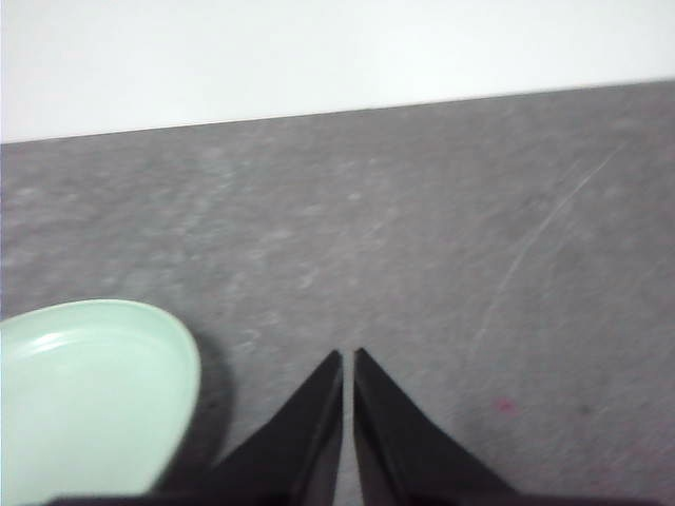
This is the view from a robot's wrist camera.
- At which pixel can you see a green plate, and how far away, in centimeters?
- (90, 396), 28.9 cm
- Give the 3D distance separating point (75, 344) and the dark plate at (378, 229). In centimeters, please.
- I can't spot any dark plate.
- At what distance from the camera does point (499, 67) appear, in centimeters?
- 68.3 cm
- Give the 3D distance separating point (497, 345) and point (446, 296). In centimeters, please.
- 5.5 cm
